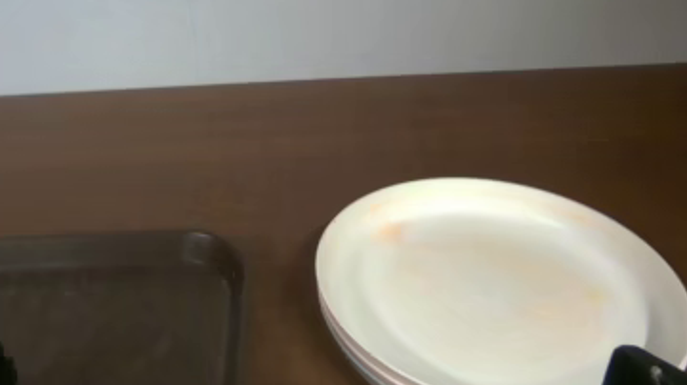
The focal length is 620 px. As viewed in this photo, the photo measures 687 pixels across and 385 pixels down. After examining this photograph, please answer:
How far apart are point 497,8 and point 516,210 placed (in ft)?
0.926

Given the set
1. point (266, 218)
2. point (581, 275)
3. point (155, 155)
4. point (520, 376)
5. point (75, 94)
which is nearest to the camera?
point (520, 376)

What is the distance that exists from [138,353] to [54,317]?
61 mm

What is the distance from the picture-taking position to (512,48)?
630 mm

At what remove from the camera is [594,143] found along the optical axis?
51.1cm

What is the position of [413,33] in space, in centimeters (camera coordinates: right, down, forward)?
(6.8, -15.8, 61.0)

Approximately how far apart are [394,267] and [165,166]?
21.2 centimetres

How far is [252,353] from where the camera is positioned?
1.067 ft

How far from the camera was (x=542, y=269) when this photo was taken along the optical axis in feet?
1.225

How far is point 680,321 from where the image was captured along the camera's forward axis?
0.312 meters

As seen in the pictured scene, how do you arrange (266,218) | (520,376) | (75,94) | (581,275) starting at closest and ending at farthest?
(520,376)
(581,275)
(266,218)
(75,94)

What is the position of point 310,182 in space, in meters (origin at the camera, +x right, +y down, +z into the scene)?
(-0.026, -0.008, 0.463)

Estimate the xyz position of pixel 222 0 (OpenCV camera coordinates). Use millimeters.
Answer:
(-115, -182, 569)

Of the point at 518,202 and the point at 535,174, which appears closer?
the point at 518,202

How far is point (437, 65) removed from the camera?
0.631 metres

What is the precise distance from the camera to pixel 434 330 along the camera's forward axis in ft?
1.101

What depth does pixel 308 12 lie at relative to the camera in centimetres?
58.5

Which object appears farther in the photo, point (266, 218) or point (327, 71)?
point (327, 71)

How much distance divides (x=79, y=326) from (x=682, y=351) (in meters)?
0.300

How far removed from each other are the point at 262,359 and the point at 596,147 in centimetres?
33.1

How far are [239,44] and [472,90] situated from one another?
231mm

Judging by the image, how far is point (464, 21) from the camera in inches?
23.96

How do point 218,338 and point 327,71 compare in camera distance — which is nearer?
point 218,338
